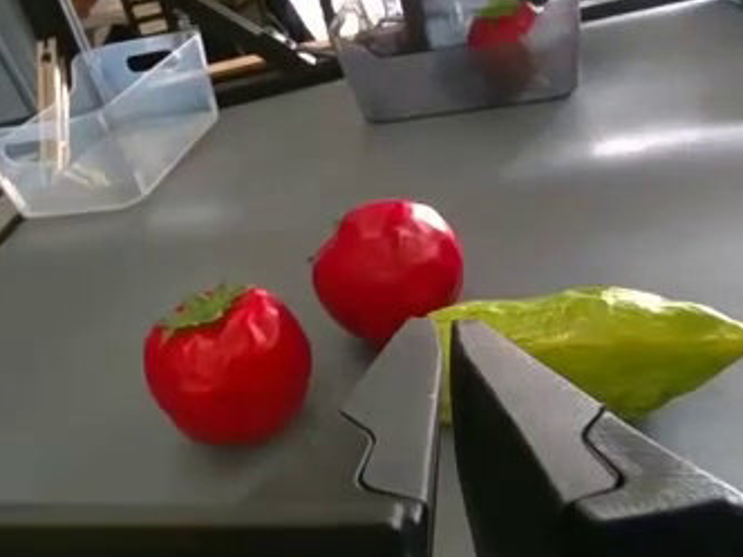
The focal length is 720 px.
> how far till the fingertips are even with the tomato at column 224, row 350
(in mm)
approximately 159mm
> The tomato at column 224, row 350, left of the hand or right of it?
left
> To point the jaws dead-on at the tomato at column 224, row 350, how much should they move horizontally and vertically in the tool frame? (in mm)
left by 78mm, down by 87mm
